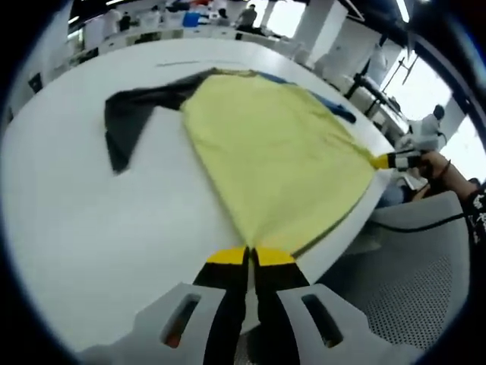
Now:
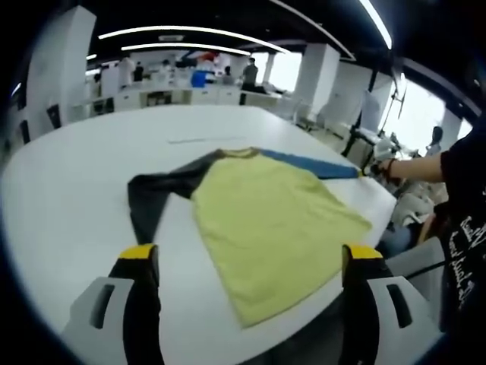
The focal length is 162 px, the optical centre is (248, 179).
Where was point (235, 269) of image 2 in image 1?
[234, 186]
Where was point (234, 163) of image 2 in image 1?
[231, 78]
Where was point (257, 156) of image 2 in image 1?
[256, 77]
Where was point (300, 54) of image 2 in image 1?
[304, 4]
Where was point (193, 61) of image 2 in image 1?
[185, 5]
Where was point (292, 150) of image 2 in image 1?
[294, 79]
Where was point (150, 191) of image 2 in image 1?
[132, 105]
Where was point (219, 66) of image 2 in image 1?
[213, 9]
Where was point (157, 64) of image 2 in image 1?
[146, 11]
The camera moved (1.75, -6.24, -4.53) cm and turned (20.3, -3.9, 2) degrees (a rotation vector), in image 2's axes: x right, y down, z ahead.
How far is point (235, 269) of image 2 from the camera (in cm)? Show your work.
Same point in image 1: (234, 186)
Lens distortion: too large to triangulate
Depth ≈ 21.2 cm
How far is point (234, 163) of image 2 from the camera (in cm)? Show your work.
Same point in image 1: (231, 78)
Lens distortion: too large to triangulate
Depth ≈ 44.1 cm
